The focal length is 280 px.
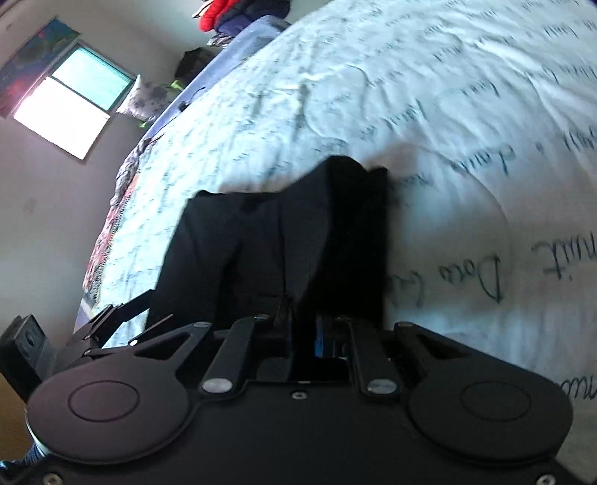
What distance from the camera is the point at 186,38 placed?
2.19m

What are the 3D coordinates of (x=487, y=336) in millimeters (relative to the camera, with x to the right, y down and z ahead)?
(90, 46, 106)

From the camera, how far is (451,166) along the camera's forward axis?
0.472 feet

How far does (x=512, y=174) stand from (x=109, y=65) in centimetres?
332.3

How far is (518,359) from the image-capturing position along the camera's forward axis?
90mm

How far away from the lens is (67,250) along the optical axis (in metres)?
1.69

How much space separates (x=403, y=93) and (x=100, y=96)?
9.922 ft

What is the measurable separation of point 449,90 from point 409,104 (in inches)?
1.38

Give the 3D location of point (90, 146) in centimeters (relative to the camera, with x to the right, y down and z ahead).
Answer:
(-194.4, -86.0, 189.1)

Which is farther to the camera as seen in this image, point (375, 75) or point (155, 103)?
point (155, 103)

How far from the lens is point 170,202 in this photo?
46.6 centimetres

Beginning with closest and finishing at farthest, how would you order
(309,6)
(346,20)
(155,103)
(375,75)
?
1. (375,75)
2. (346,20)
3. (309,6)
4. (155,103)

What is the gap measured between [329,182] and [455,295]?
0.09m

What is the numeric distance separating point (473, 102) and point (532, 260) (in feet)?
0.37

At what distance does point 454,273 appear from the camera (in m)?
0.13

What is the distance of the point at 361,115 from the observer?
21.4 cm

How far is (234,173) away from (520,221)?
0.995ft

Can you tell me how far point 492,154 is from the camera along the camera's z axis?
0.13 meters

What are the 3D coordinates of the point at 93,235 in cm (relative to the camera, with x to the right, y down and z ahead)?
(-178.7, -3.7, 188.7)

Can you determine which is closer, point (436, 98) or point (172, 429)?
point (172, 429)

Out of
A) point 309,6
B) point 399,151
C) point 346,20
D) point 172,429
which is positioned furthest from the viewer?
point 309,6

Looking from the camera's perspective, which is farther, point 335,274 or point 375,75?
point 375,75

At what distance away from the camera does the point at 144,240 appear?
49.5 centimetres
